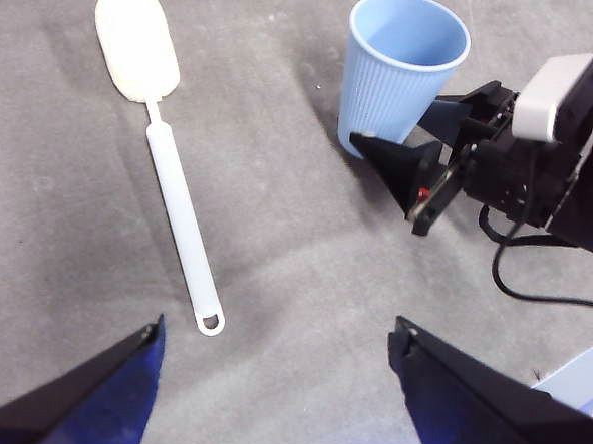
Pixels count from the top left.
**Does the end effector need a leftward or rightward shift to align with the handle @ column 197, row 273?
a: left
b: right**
a

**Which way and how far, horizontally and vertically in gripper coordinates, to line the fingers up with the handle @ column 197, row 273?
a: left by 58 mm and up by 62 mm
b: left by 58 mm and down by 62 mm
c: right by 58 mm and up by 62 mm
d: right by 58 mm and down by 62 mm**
b

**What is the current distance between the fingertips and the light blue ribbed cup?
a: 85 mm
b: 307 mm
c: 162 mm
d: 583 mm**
b

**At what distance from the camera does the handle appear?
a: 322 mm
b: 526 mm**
a

